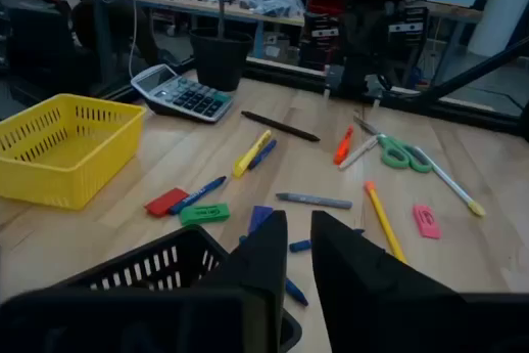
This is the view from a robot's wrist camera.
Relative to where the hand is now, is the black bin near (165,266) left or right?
left
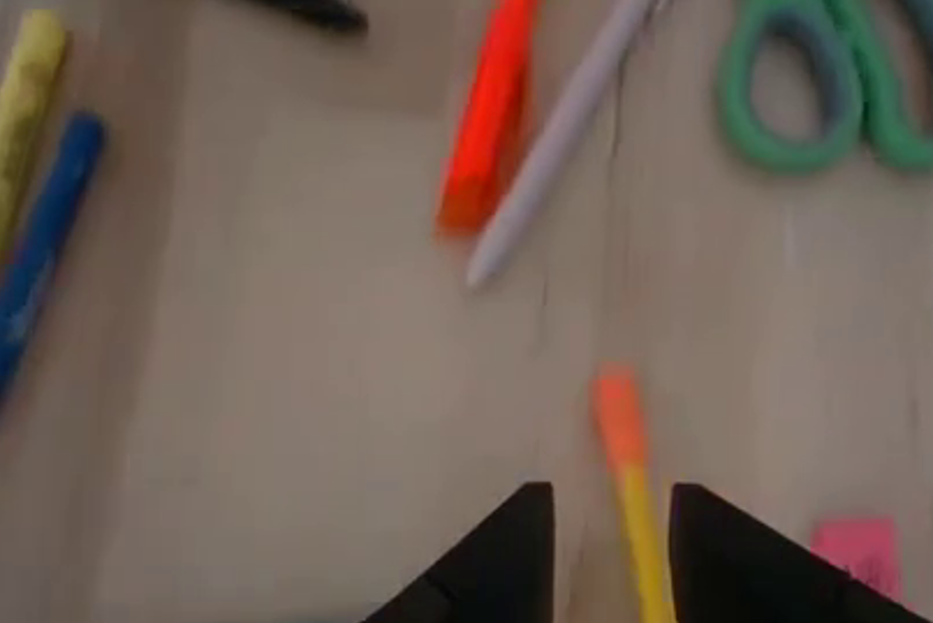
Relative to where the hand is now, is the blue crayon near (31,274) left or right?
left
